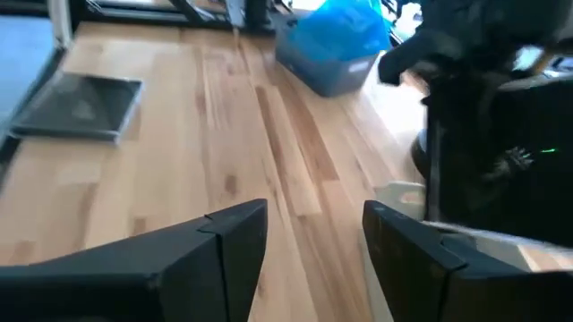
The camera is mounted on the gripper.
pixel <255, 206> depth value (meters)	0.10
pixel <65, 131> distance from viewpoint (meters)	0.39
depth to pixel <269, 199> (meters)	0.37
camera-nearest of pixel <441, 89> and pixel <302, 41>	pixel <441, 89>
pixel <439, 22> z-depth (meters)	0.21
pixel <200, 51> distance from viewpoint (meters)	0.59
